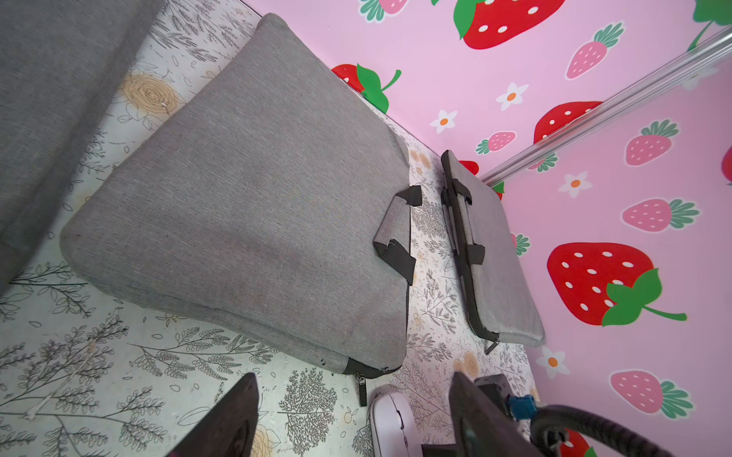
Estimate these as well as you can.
Q: closer one? the dark strap at (474,250) / the bag handle at (392,253)
Return JSON.
A: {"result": "bag handle"}
Q: What does the grey fabric at (225,230) measure across? Report lengths in millimetres. Return JSON.
A: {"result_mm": 300}
Q: From the dark strap at (474,250), how far is the grey fabric at (225,230)? Report lengths in millimetres. Return JSON.
A: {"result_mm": 426}
